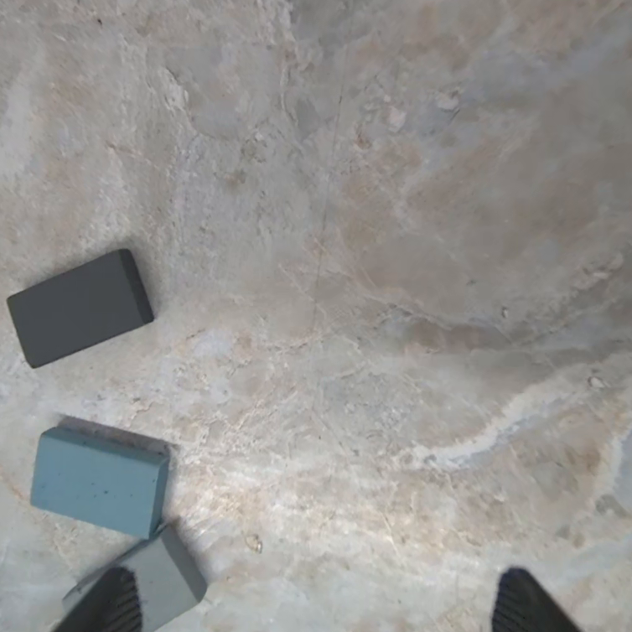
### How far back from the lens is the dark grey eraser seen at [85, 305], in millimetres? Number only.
187

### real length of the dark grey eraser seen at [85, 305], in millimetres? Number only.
46

